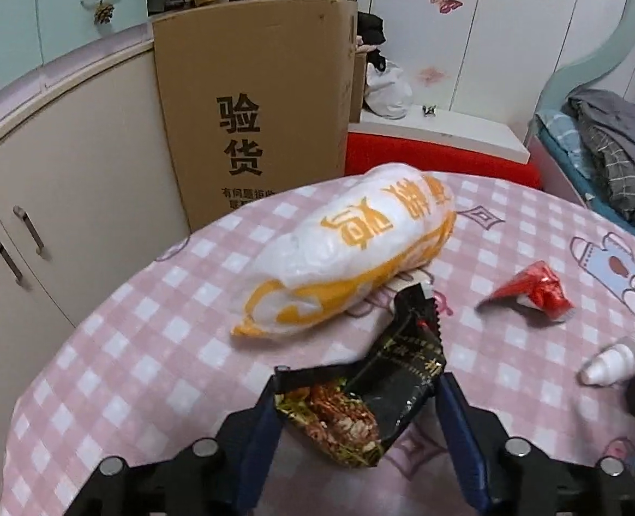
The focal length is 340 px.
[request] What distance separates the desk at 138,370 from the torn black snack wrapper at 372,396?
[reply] Around 103 mm.
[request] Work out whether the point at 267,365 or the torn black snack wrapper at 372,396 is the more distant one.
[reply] The point at 267,365.
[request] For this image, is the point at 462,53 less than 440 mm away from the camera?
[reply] Nope.
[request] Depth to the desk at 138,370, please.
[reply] Around 129 mm.
